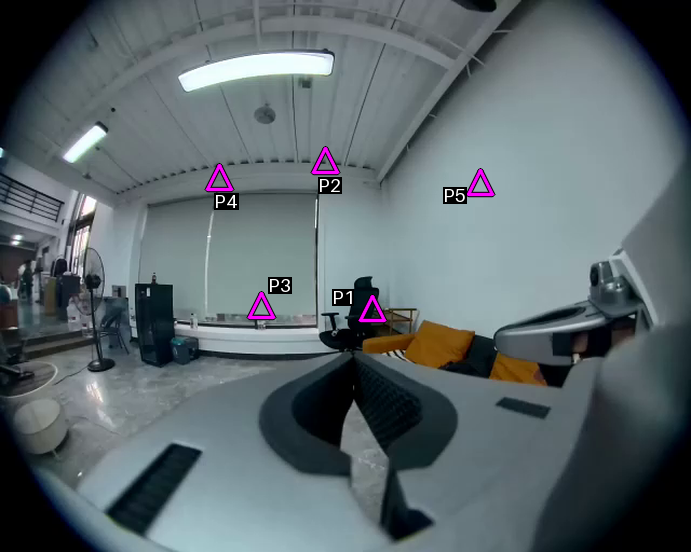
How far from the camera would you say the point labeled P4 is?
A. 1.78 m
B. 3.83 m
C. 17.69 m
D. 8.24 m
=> A. 1.78 m
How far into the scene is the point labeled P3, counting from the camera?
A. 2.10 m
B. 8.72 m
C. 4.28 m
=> A. 2.10 m
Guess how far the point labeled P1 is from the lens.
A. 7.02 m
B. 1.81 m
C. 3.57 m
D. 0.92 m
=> B. 1.81 m
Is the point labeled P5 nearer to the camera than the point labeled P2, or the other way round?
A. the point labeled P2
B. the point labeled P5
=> B. the point labeled P5
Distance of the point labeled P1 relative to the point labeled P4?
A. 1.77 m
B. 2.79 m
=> B. 2.79 m
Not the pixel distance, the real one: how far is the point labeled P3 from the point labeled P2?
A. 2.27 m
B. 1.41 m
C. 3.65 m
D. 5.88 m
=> A. 2.27 m
